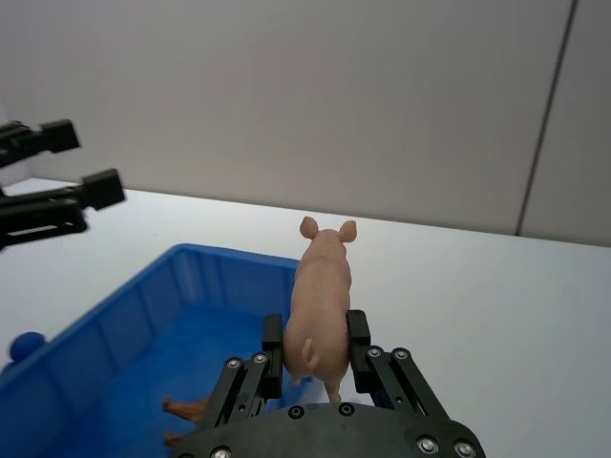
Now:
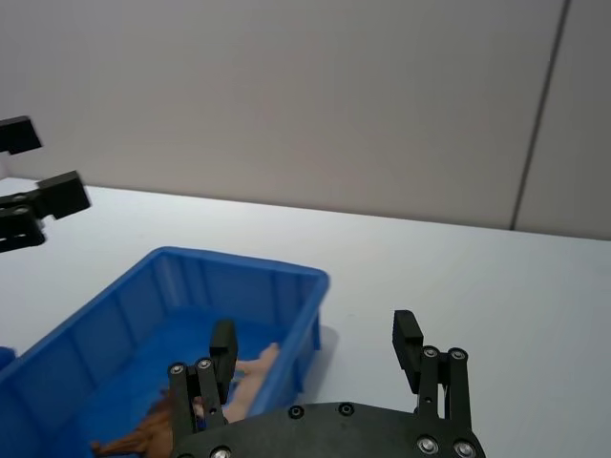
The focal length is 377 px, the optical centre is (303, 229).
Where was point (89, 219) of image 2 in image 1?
[107, 218]
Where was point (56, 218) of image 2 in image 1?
[96, 209]
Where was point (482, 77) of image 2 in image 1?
[489, 88]
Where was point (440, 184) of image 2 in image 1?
[447, 190]
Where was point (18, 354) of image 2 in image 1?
[48, 339]
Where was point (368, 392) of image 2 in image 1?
hidden
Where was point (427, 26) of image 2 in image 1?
[436, 38]
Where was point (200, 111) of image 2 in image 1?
[217, 115]
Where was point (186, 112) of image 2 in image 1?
[203, 116]
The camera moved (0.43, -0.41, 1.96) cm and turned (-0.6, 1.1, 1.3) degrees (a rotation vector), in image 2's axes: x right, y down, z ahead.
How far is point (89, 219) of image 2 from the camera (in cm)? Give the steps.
Match in image 1: (107, 218)
Lens distortion: small
Corrected for the turn = (107, 218) rotated by (0.6, -1.1, -1.3) degrees = (97, 218)
Parallax in x = 97 - 89 = 8 px, too small to triangulate
Depth ≈ 57.5 cm
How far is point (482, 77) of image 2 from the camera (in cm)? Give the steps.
Match in image 1: (489, 88)
Lens distortion: small
Corrected for the turn = (489, 88) rotated by (0.6, -1.1, -1.3) degrees = (478, 81)
Parallax in x = 478 - 482 = -4 px, too small to triangulate
Depth ≈ 42.5 cm
